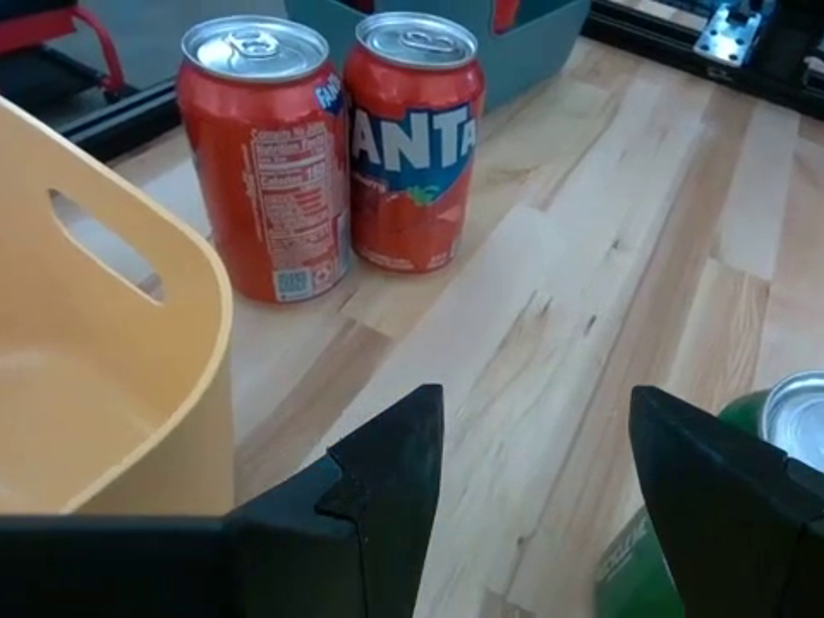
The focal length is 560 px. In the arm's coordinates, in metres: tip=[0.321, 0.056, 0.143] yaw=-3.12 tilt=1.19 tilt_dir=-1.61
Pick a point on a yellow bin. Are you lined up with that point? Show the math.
Yellow bin: at (33, 344)
Going straight down, the gripper lands: below the image
Error right in the image ≈ -0.195 m
Error up in the image ≈ 0.102 m
Image right, in the arm's axes = (cos(yaw), sin(yaw)) = (cos(-3.12), sin(-3.12)) = (-1.000, -0.022)
Image up, in the arm's axes = (-sin(yaw), cos(yaw)) = (0.022, -1.000)
Move = error right * image right + error up * image up = -0.195 * (-1.000, -0.022) + 0.102 * (0.022, -1.000) = (0.197, -0.098) m
Goal = tip + move = (0.321, 0.056) + (0.197, -0.098) = (0.518, -0.042) m
Length of the move = sqrt(0.197^2 + (-0.098)^2) = 0.220 m
Lined up (within 0.02 m)? 0.220 >= 0.02, so no
